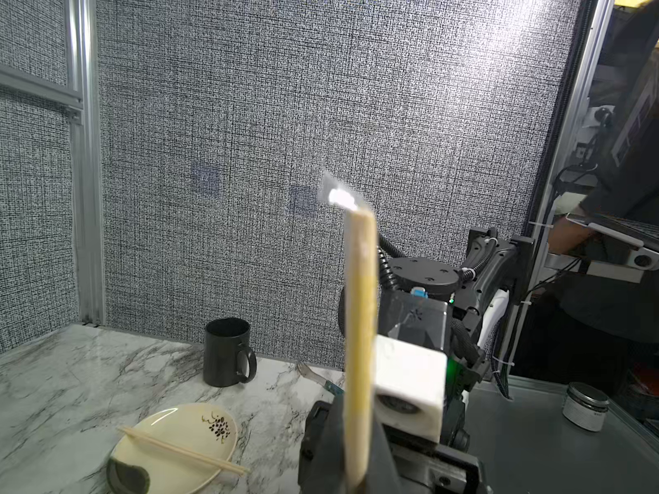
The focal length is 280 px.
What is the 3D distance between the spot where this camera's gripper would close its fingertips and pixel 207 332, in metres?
0.474

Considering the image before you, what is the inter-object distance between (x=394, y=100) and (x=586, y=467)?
0.703m

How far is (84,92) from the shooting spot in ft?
2.065

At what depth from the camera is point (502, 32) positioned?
1.731 feet

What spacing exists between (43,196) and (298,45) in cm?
59.6

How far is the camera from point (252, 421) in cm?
43.6

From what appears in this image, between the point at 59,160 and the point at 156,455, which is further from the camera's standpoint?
the point at 59,160

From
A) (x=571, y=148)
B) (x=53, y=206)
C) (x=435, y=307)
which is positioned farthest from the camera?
(x=53, y=206)

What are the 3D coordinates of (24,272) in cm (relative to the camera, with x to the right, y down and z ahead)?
(-60.0, 4.8, 58.6)

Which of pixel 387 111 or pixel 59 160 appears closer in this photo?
pixel 387 111

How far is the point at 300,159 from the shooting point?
618 millimetres

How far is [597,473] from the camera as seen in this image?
41.1 centimetres

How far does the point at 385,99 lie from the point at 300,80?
182 millimetres

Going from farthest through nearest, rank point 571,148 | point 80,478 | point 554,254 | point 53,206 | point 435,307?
1. point 53,206
2. point 554,254
3. point 571,148
4. point 80,478
5. point 435,307

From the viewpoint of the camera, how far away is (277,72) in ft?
1.949

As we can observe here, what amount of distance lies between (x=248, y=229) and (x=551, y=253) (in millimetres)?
671

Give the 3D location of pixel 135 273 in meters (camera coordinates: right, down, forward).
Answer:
(-0.475, 0.061, 0.710)

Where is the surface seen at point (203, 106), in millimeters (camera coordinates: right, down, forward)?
(-271, -285, 625)

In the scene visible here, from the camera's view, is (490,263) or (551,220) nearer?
(490,263)

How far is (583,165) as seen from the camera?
513mm

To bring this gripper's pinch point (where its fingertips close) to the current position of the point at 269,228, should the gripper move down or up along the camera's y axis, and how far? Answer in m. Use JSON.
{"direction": "up", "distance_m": 0.091}

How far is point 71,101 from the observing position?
0.613 m

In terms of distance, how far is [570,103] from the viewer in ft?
1.671

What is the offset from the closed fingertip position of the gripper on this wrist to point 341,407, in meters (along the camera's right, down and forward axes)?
(-0.003, -0.010, -0.018)

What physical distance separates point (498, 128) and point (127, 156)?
0.817 metres

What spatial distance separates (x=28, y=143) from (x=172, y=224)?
0.271 metres

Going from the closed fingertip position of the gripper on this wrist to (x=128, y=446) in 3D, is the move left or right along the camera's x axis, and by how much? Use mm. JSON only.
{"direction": "left", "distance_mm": 264}
